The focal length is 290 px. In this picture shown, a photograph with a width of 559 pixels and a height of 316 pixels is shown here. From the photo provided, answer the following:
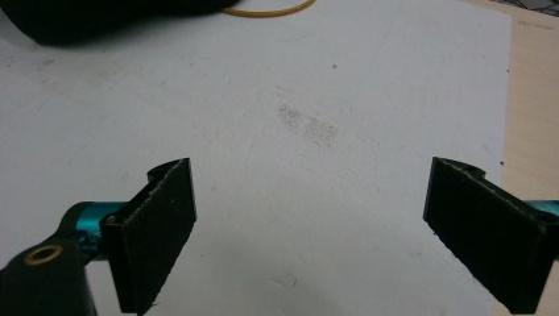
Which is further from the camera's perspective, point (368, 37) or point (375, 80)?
point (368, 37)

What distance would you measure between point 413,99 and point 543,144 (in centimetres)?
11.2

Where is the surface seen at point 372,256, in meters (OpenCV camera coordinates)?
(0.055, 0.058, 0.167)

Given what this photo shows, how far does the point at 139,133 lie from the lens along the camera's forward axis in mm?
213

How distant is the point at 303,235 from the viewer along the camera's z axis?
173 millimetres

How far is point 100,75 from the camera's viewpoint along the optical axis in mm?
249

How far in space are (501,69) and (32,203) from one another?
40.4 cm

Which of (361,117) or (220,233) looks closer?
(220,233)

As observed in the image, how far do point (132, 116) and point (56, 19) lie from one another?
0.413 feet

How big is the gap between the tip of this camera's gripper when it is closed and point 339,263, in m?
0.079

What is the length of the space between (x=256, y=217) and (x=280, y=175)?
0.113 feet

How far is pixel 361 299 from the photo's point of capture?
0.502ft

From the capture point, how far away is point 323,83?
254mm

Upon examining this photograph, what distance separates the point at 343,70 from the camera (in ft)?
0.876

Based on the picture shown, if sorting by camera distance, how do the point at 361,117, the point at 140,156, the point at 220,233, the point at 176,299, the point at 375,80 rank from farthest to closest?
the point at 375,80 → the point at 361,117 → the point at 140,156 → the point at 220,233 → the point at 176,299

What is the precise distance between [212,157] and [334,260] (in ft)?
0.347

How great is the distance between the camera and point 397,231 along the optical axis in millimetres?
177

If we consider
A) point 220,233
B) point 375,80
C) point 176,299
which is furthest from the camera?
point 375,80

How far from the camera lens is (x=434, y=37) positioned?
30.7 centimetres

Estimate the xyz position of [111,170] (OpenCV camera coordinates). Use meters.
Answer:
(-0.114, 0.009, 0.193)

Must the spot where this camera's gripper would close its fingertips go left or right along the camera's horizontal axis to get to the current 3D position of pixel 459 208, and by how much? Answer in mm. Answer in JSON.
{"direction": "right", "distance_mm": 44}

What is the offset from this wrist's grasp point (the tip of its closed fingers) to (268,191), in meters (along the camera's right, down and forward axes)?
(-0.016, 0.016, 0.077)

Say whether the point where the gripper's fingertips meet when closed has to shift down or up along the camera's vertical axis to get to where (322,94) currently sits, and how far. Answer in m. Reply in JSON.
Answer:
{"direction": "up", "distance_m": 0.061}

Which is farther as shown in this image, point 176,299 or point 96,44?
point 96,44

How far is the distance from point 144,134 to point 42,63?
13.7cm

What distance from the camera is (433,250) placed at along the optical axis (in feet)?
0.559

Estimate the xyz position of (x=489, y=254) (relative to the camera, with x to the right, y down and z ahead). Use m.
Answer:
(0.055, 0.025, 0.074)
